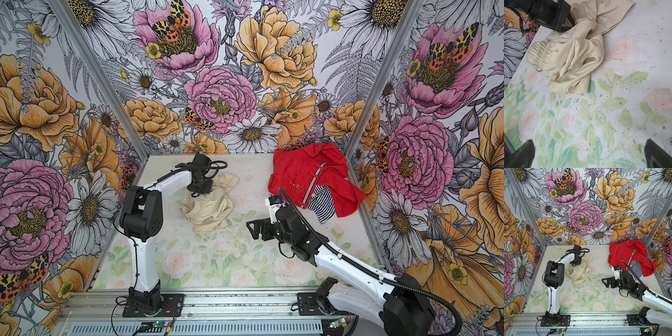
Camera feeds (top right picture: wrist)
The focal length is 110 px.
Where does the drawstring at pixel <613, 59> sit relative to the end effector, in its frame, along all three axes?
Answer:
6.7 centimetres to the right, 0.2 centimetres up, 22.4 centimetres forward
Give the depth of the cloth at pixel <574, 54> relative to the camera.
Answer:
Around 26.3 centimetres
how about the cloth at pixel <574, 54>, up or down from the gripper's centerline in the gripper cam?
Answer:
Up
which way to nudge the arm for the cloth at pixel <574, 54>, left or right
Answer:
Left
